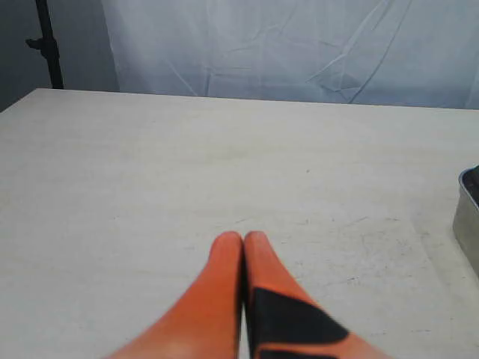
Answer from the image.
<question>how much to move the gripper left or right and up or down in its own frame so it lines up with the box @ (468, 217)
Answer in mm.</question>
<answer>right: 216, down: 100</answer>
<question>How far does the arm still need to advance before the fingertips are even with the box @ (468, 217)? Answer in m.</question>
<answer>0.211</answer>
